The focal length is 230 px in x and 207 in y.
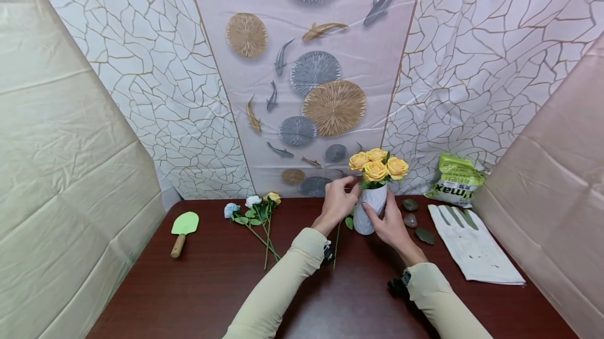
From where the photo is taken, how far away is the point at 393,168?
1.649 feet

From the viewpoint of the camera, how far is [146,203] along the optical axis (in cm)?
69.8

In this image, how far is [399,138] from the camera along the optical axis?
24.32 inches

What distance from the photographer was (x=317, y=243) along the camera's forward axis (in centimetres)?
46.3

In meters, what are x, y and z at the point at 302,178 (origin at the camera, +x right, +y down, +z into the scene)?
(0.016, 0.033, 0.734)

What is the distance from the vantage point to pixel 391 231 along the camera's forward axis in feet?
1.734

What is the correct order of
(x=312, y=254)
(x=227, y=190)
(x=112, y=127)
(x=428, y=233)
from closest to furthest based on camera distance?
(x=312, y=254) < (x=112, y=127) < (x=428, y=233) < (x=227, y=190)

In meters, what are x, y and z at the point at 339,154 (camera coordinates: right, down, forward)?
(0.120, -0.044, 0.646)

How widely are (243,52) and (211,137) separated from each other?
27.0 cm

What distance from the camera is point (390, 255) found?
603 millimetres

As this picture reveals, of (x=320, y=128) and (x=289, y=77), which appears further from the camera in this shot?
(x=320, y=128)

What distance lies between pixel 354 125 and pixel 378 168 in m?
0.149

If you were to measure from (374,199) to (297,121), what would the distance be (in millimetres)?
290

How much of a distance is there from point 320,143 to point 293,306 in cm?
44.2

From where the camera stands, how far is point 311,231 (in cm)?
46.9

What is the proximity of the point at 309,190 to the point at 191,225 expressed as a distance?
15.42 inches

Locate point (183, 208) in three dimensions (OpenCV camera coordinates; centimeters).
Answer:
(-39.4, 15.2, 79.5)

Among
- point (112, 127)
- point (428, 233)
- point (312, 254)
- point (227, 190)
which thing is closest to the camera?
point (312, 254)

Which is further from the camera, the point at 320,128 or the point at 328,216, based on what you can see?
the point at 320,128

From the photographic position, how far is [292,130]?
592 millimetres

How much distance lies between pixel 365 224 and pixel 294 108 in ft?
1.270

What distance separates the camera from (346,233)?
2.168ft

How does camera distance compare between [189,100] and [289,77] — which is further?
[189,100]
